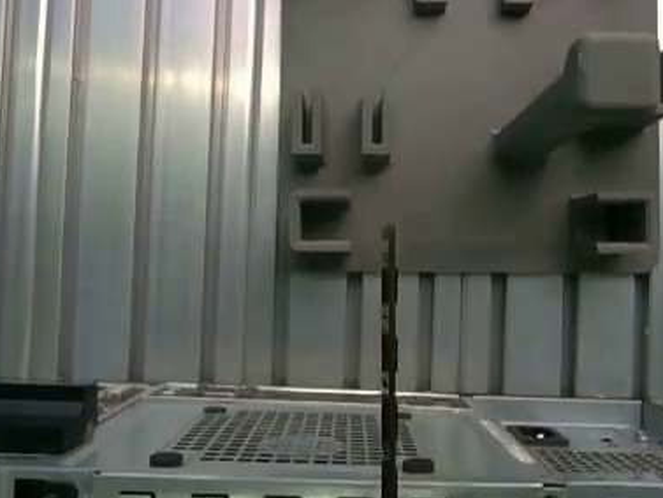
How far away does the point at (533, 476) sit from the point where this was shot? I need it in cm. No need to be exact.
about 22 cm
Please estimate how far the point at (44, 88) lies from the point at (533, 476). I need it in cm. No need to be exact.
about 33 cm
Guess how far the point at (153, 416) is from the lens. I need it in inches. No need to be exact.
about 12 in
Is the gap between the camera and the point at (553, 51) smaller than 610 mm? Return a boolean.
true
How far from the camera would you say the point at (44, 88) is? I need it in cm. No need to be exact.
about 39 cm
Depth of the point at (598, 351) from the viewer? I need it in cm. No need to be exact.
about 38 cm
